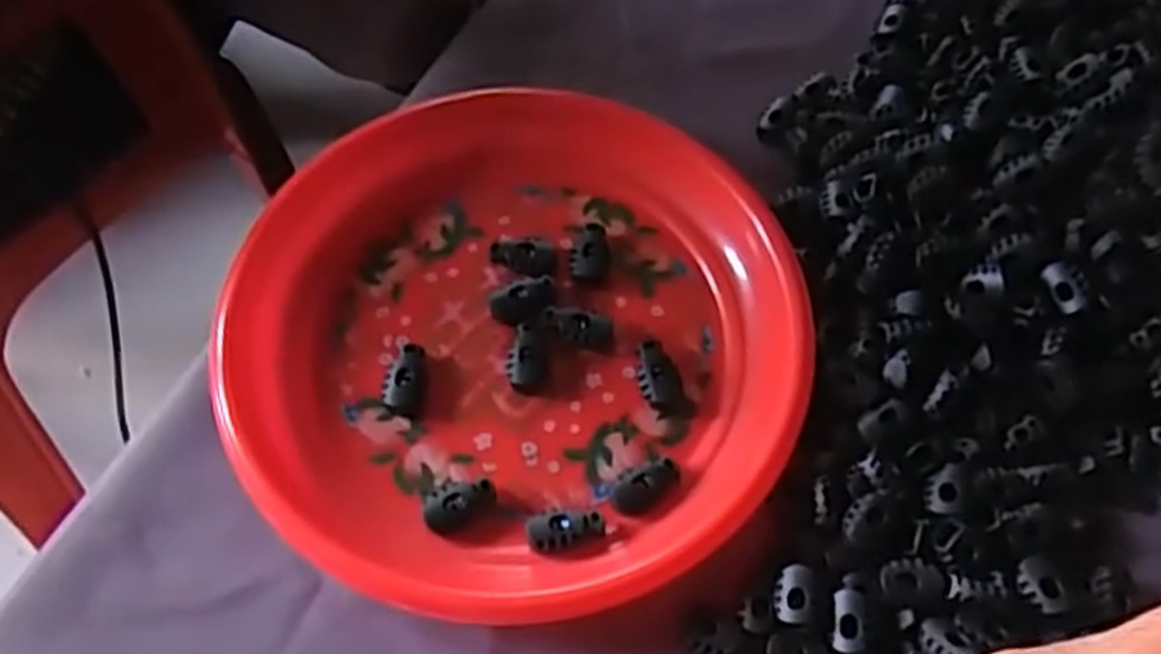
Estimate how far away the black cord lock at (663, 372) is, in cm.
40.6
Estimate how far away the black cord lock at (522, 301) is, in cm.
42.2
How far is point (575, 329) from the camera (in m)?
0.41
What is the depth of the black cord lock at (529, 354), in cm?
40.8
